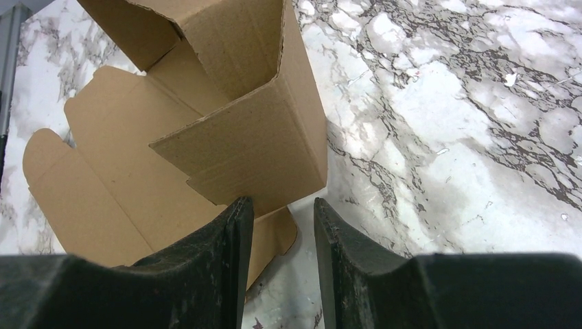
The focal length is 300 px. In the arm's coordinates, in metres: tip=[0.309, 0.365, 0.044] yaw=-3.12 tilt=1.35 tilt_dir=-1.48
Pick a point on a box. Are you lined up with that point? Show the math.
Box: pixel (199, 133)
Spot straight below the gripper: (282, 203)
Gap right in the image: about -0.010 m
Gap up in the image: about 0.007 m
Image right, in the arm's axes = (cos(yaw), sin(yaw)) = (cos(-3.12), sin(-3.12)) = (-1.000, -0.022)
Image up, in the arm's axes = (-sin(yaw), cos(yaw)) = (0.022, -1.000)
Move = gap right * image right + gap up * image up = -0.010 * (-1.000, -0.022) + 0.007 * (0.022, -1.000) = (0.010, -0.007) m
New position = tip + move = (0.309, 0.365) + (0.010, -0.007) = (0.319, 0.358) m
Length of the move = sqrt(0.010^2 + (-0.007)^2) = 0.012 m
Lined up (within 0.02 m)? 0.012 < 0.02, so yes
